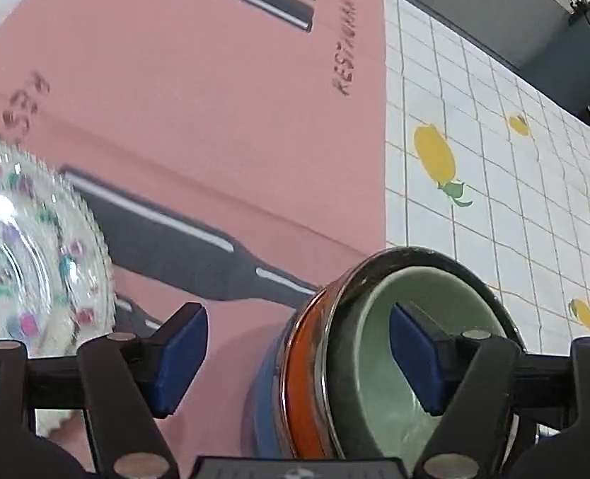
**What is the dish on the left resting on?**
It is resting on a pink mat printed with dark shapes and lettering.

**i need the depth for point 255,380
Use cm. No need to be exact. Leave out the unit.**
26

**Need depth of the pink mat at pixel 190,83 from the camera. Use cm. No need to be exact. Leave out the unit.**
34

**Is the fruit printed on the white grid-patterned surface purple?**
No, it's yellow.

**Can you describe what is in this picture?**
A round container with a pale green inside and bands of orange and blue on its outside sits at the bottom of the view, with dark gripper fingers around its rim. To the left is part of a clear, textured dish with colored spots. They are on a pink mat with dark printed shapes and lettering, and a white grid-patterned surface with yellow fruit designs shows at the right.

